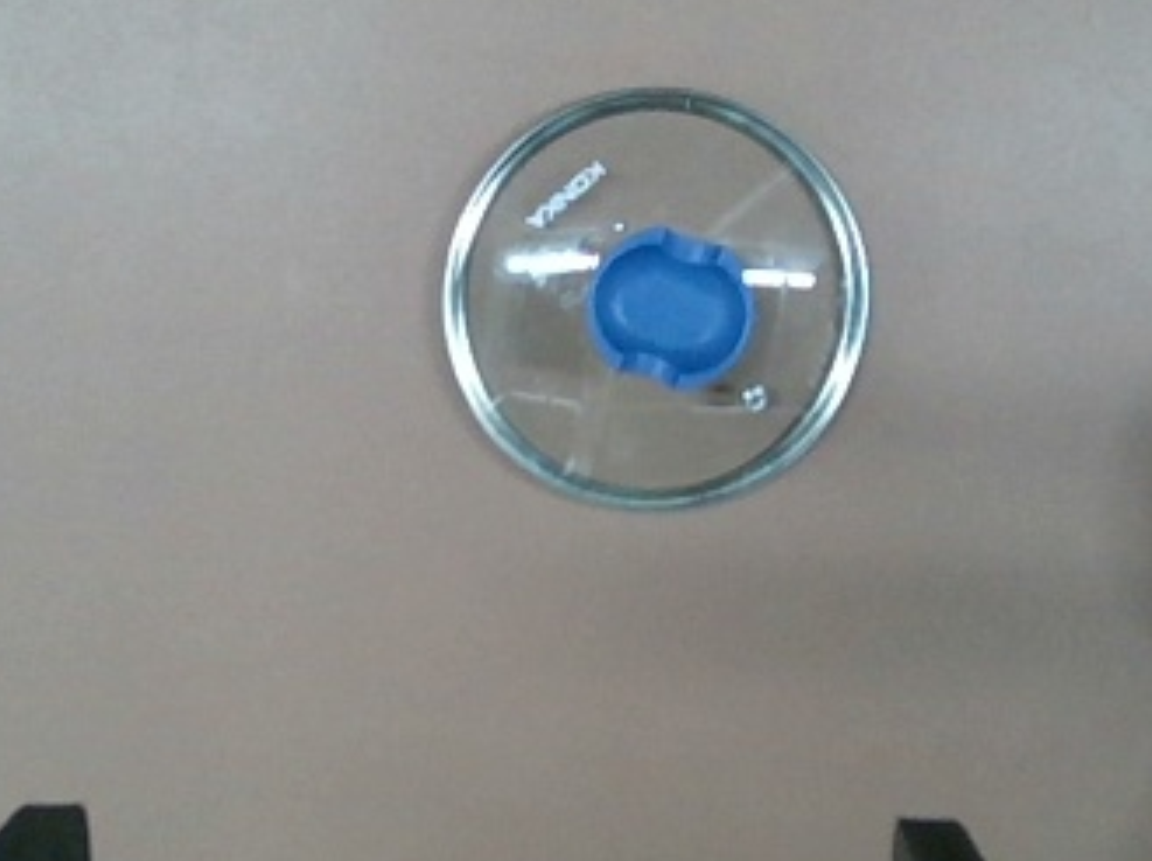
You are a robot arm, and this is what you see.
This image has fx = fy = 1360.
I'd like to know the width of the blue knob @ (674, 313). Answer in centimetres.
About 6.3cm.
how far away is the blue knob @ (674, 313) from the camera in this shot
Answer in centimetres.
About 50.6cm.
